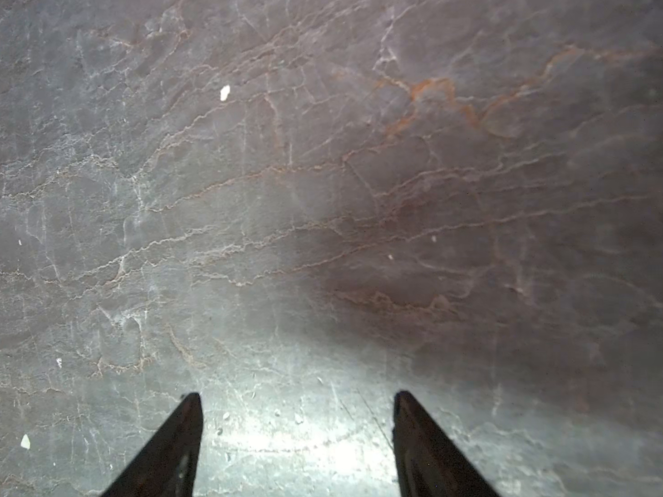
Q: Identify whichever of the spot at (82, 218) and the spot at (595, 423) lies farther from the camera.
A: the spot at (82, 218)
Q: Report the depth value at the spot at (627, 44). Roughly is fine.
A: about 119 millimetres
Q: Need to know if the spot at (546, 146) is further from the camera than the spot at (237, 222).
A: no
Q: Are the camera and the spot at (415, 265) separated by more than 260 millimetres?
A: no
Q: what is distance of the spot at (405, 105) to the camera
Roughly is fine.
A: about 133 millimetres
